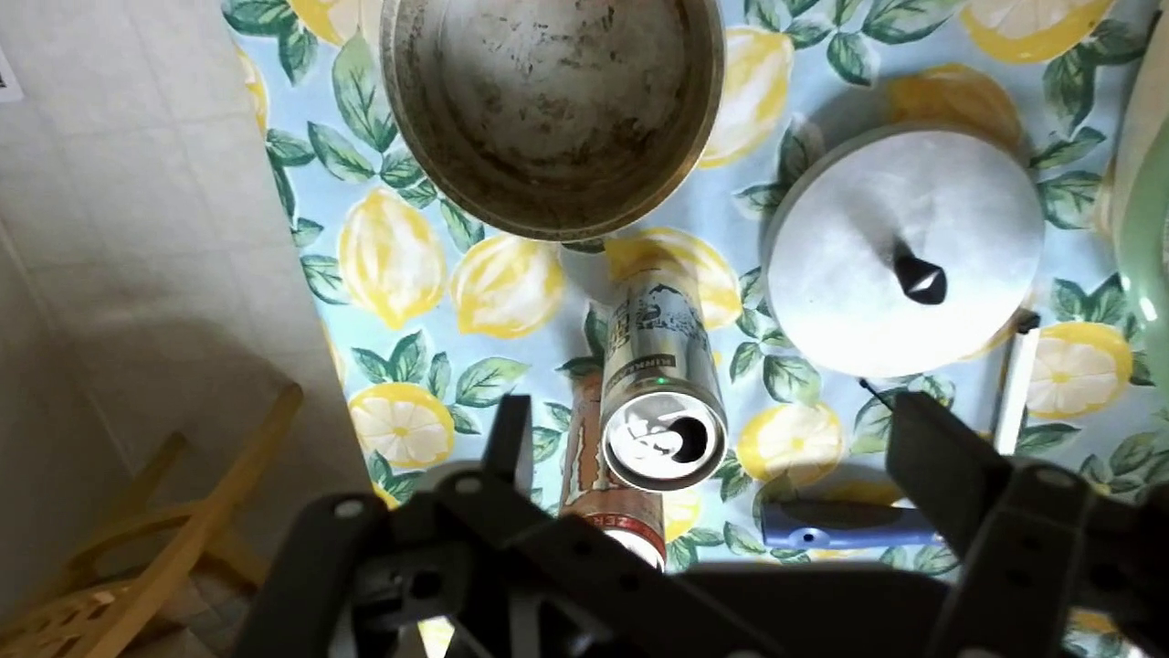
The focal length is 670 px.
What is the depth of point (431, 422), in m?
0.48
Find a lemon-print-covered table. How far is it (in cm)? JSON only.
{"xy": [501, 283], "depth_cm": 42.7}
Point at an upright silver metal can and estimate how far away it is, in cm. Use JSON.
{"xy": [664, 365], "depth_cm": 29.3}
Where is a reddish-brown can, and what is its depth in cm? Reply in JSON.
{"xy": [585, 480], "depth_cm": 35.0}
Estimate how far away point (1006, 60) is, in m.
0.35
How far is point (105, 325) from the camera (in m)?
1.34
